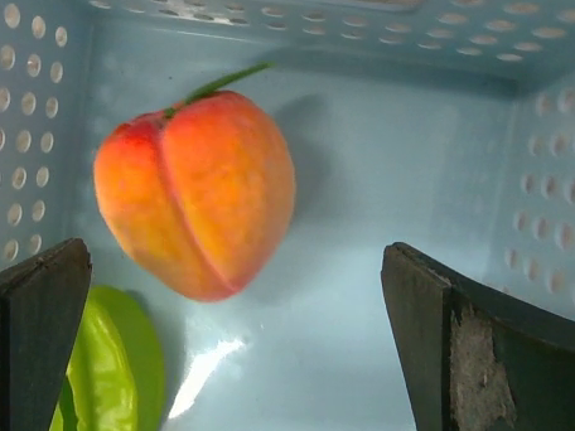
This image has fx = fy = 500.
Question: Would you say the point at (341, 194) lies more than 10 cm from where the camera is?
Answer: Yes.

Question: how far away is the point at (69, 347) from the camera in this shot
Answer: 12.9 cm.

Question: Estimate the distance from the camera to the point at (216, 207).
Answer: 15.4 cm.

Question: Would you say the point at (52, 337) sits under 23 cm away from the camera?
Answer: Yes.

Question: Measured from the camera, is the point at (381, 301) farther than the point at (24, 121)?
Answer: Yes.

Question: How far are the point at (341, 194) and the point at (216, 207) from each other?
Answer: 7.9 cm.

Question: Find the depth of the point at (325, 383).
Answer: 23.0 cm.

